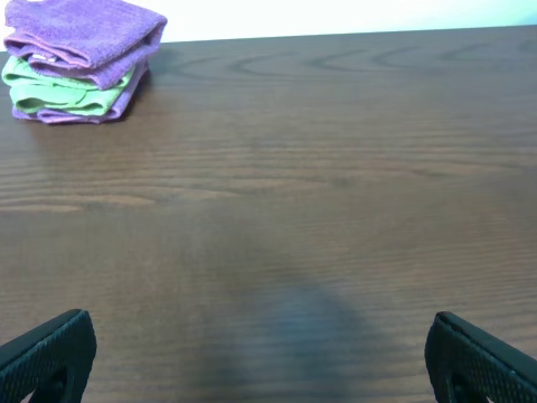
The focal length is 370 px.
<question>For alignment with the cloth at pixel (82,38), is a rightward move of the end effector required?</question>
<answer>no</answer>
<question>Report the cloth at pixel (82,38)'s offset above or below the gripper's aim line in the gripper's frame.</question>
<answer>You'd move 6.0 cm up.</answer>
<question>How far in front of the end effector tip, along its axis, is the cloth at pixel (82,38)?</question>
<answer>33.8 cm or so.</answer>
